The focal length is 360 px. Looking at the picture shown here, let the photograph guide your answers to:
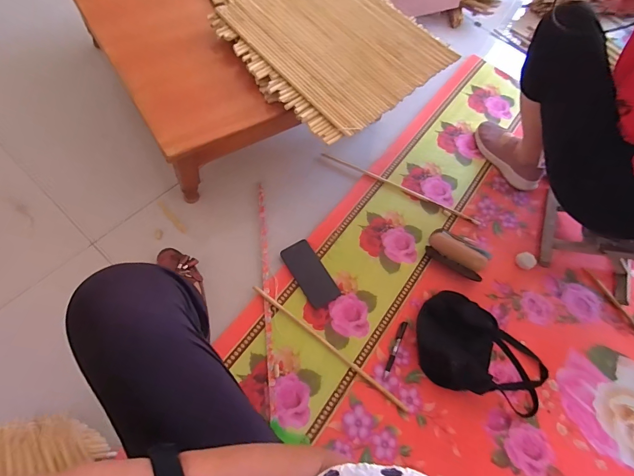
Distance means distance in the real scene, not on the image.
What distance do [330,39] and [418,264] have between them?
606mm

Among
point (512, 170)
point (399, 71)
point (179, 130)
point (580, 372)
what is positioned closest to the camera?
point (179, 130)

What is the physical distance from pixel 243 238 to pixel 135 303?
0.691m

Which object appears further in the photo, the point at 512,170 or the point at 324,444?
the point at 512,170

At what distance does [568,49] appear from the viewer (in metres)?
0.773

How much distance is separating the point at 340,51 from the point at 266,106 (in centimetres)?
22.3

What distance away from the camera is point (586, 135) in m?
0.800

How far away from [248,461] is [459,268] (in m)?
0.798

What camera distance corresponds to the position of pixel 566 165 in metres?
0.860

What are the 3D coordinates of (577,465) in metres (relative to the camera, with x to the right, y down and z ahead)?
(0.566, 0.493, 0.818)

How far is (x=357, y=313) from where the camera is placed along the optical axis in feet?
2.876

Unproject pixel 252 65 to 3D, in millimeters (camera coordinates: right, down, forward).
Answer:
(-147, -390, 789)

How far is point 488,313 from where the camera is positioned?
0.911 meters

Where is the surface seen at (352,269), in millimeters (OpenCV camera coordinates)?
(88, 79, 917)

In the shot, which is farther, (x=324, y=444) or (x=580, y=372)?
(x=580, y=372)

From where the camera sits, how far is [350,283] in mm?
904

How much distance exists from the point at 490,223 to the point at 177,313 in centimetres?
93.6

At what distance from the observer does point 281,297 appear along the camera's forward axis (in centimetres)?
85.5

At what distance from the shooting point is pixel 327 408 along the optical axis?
2.539ft

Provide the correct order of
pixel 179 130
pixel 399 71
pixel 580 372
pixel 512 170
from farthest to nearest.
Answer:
pixel 512 170
pixel 580 372
pixel 399 71
pixel 179 130

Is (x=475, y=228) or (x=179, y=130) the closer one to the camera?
(x=179, y=130)

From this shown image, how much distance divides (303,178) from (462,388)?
65.1cm

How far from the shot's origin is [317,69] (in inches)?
31.73
